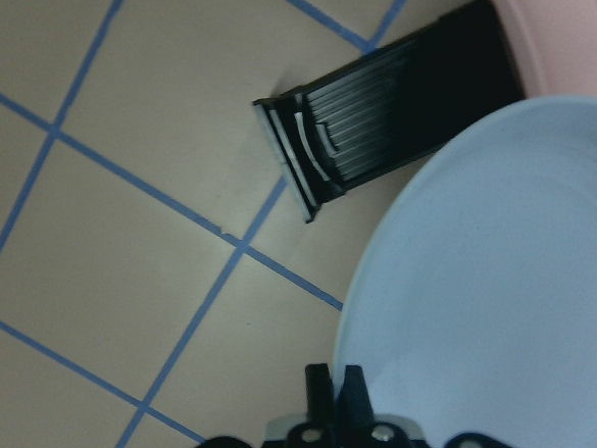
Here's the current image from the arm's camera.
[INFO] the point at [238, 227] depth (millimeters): 495
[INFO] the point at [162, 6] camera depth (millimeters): 450
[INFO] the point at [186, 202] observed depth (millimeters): 490
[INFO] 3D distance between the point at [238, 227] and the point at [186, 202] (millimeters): 59
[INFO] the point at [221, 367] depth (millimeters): 528
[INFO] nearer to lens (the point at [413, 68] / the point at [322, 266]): point at [413, 68]
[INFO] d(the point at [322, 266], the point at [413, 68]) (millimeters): 216
